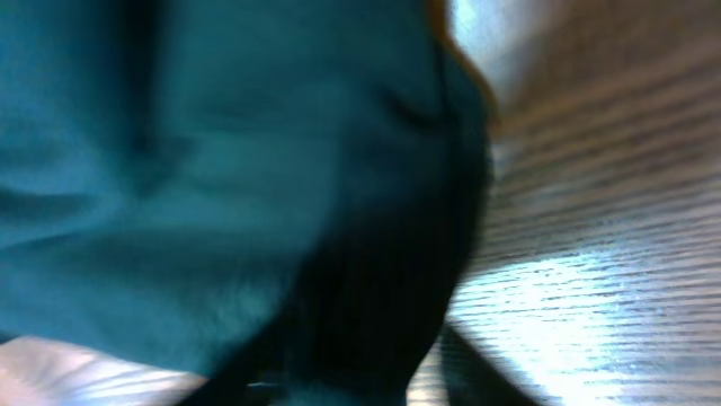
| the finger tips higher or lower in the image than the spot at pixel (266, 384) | higher |
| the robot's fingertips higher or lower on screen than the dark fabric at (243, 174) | lower |
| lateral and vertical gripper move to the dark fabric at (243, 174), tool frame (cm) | left by 3.4 / up by 3.4 |
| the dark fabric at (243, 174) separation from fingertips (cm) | 5.6 |
